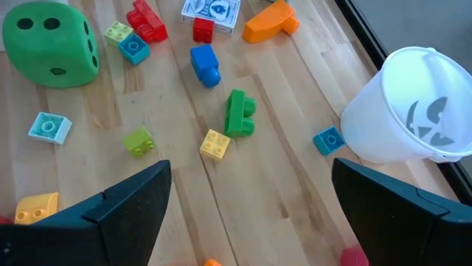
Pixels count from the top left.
Can you tell me which way the gripper should slide sideways to avoid the green die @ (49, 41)?

Right.

Getting the green die to the green brick @ (240, 125) means moving it which way on screen, right or left?

Right.

Does the blue brick @ (328, 140) appear to the left or to the right of the green die in the frame?

Right.

Tell me: right or left, which direction moves the gripper away from the yellow brick @ (215, 143)?

Right.

